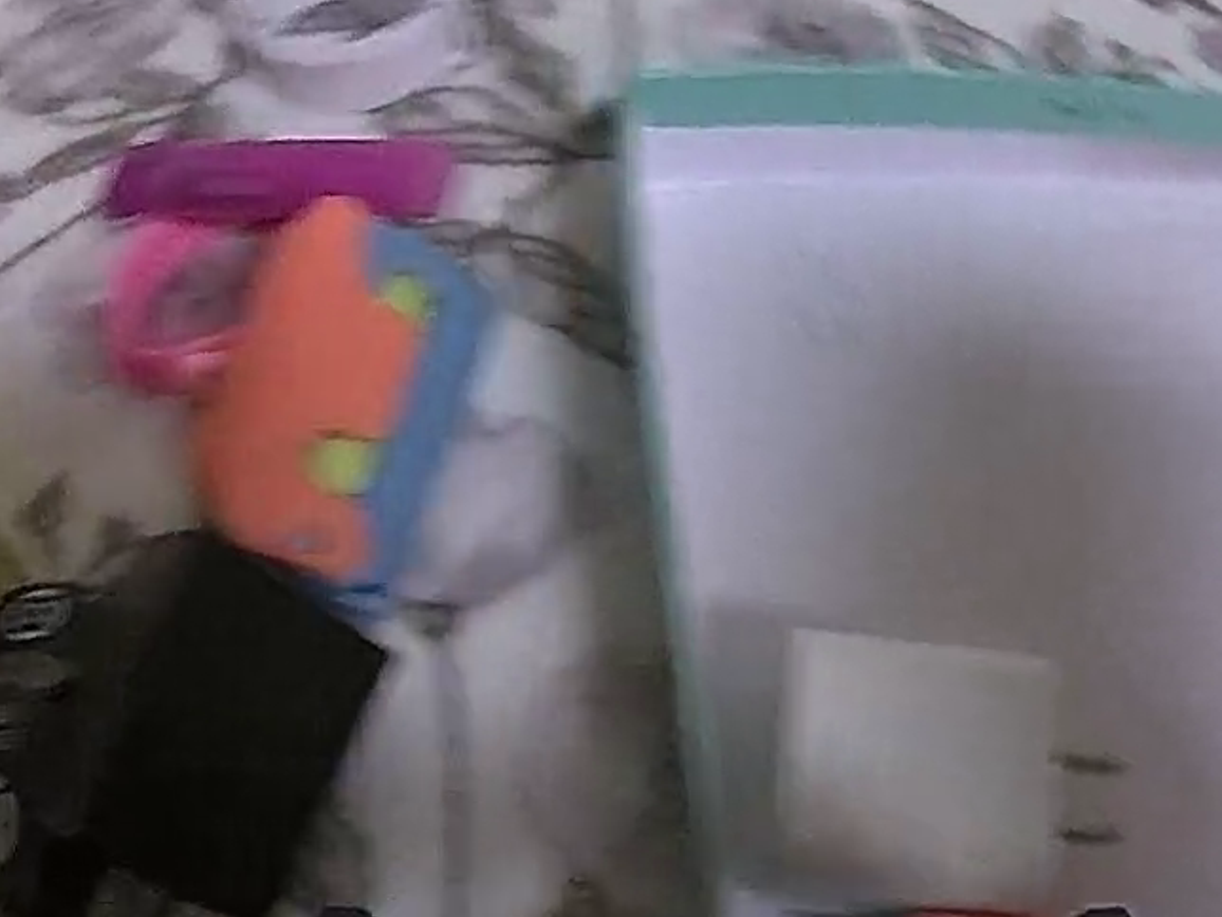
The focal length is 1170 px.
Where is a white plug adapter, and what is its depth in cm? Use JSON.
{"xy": [923, 767], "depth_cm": 16.8}
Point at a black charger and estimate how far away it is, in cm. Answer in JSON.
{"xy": [154, 748], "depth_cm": 15.2}
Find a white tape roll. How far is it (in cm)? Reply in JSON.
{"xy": [353, 18], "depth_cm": 27.2}
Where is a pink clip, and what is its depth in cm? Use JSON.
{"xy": [277, 179], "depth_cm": 21.3}
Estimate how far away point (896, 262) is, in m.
0.244
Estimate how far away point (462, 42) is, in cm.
26.8
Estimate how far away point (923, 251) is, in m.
0.246
